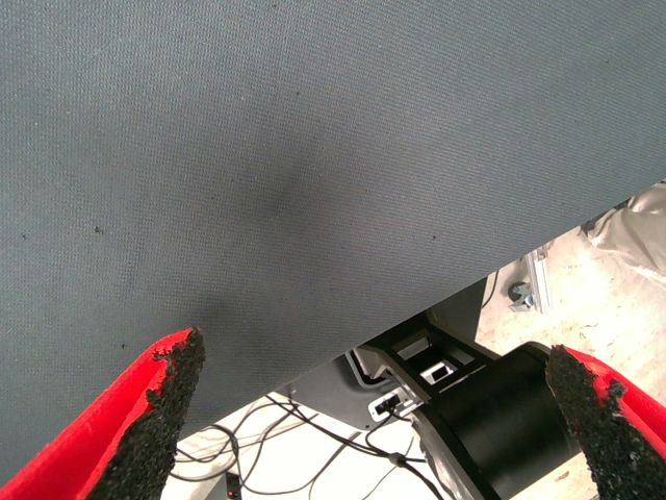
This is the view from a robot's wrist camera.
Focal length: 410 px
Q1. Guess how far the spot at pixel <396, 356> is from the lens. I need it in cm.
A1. Its depth is about 64.9 cm.

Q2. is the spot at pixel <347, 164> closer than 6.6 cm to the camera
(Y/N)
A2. N.

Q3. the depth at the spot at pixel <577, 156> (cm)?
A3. The camera is 16.1 cm from the spot at pixel <577, 156>.

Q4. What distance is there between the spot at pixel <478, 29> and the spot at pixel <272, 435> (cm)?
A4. My estimate is 126.8 cm.

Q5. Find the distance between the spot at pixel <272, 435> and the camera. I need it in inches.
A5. Close to 47.6 in.

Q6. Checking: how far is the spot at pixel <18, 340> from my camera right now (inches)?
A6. It's 4.7 in away.

